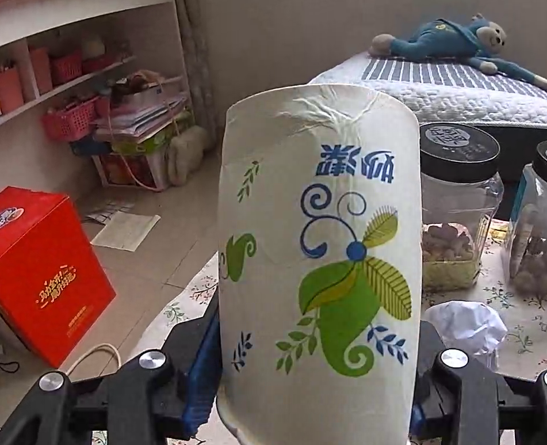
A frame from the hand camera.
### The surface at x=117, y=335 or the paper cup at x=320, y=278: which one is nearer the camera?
the paper cup at x=320, y=278

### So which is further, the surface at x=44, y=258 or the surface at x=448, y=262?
the surface at x=44, y=258

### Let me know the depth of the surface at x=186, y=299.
40.8 centimetres

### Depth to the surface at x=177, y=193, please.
115.8 centimetres

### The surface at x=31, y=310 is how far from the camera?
56.3 centimetres

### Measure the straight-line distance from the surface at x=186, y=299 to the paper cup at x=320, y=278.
37.4 centimetres

